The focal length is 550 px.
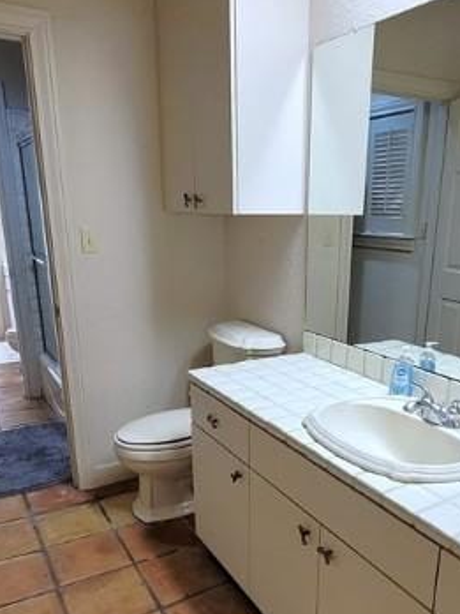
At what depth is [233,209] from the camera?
6.88 feet

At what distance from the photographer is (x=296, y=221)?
2275 mm

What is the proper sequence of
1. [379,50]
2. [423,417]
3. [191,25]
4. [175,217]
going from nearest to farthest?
[423,417]
[379,50]
[191,25]
[175,217]

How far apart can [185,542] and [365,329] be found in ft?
3.91

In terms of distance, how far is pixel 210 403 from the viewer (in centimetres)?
192

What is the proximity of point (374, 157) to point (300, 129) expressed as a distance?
35 centimetres

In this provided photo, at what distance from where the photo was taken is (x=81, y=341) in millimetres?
2616

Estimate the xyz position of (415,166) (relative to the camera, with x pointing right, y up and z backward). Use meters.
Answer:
(0.60, 0.43, -1.79)

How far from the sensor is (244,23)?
2.02 meters

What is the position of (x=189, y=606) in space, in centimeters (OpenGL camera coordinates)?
(-14, -110, -187)

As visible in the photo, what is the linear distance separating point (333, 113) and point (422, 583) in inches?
64.1

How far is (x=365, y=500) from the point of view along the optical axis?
3.91 feet

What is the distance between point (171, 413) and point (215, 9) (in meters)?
1.58

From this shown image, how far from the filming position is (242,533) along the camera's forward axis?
5.79ft

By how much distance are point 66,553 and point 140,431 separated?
0.59 meters

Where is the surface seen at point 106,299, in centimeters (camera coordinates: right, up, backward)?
(-56, 1, -264)

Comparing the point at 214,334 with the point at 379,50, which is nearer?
the point at 379,50

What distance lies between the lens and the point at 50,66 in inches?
95.4

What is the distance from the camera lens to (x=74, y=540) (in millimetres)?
2313

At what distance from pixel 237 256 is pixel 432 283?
1.19m

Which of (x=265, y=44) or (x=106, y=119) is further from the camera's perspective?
(x=106, y=119)

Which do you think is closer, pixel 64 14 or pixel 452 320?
pixel 452 320

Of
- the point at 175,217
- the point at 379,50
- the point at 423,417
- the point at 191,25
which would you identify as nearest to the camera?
the point at 423,417
